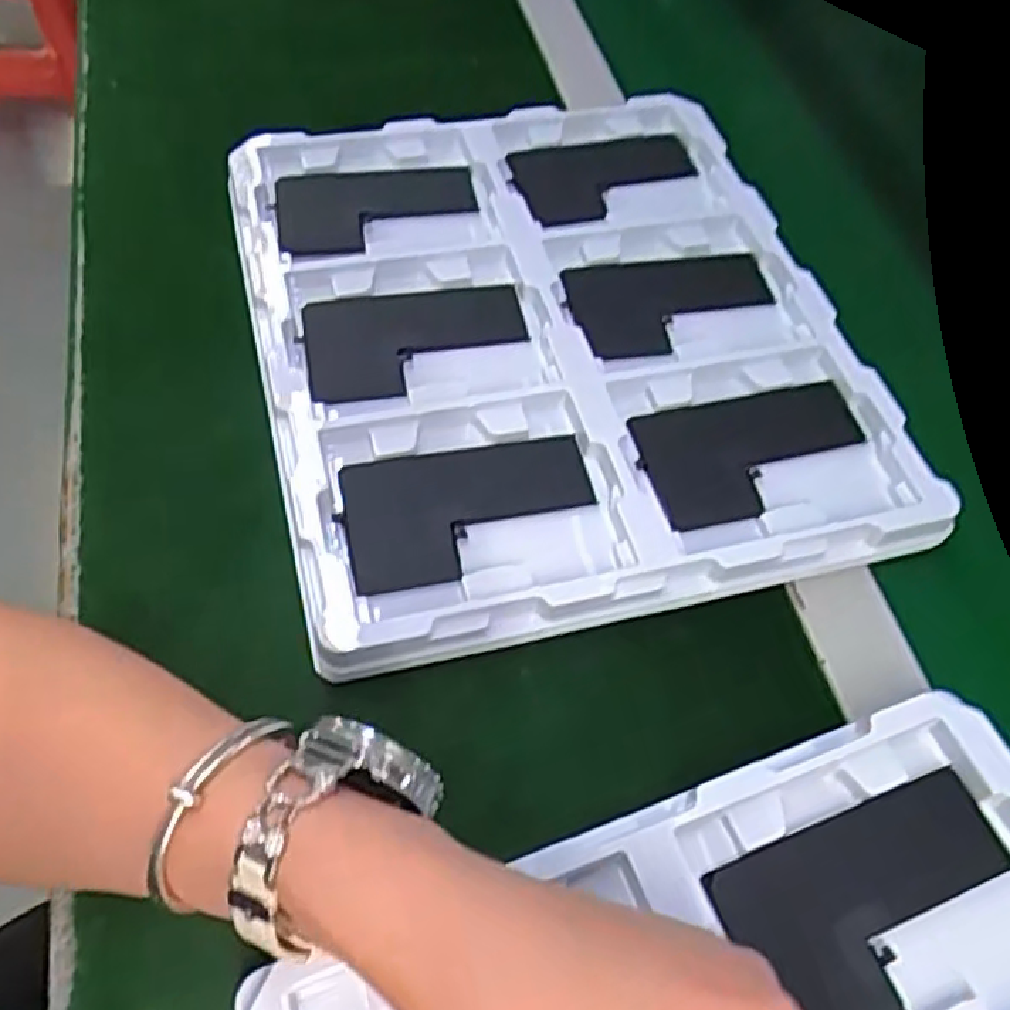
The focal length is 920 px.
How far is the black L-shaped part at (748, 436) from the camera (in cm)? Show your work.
Edge pixels: (648, 478), (864, 434)
True span: about 10.0 cm
Apparent span = sqrt((864 - 648)^2 + (478 - 434)^2) = 220 px
Depth = focal length * true span / apparent span = 920 * 10.0 / 220 = 41.8 cm
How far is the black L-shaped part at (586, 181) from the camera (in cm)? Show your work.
Edge pixels: (518, 191), (695, 167)
True span: about 10.0 cm
Apparent span = sqrt((695 - 518)^2 + (191 - 167)^2) = 179 px
Depth = focal length * true span / apparent span = 920 * 10.0 / 179 = 51.4 cm
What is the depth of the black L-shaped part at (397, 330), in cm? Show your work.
Edge pixels: (305, 355), (526, 330)
True span: about 10.6 cm
Apparent span = sqrt((526 - 305)^2 + (355 - 330)^2) = 222 px
Depth = focal length * true span / apparent span = 920 * 10.6 / 222 = 43.9 cm
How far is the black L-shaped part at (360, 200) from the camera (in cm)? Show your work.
Edge pixels: (276, 219), (478, 205)
True span: about 10.6 cm
Apparent span = sqrt((478 - 276)^2 + (219 - 205)^2) = 202 px
Depth = focal length * true span / apparent span = 920 * 10.6 / 202 = 48.3 cm
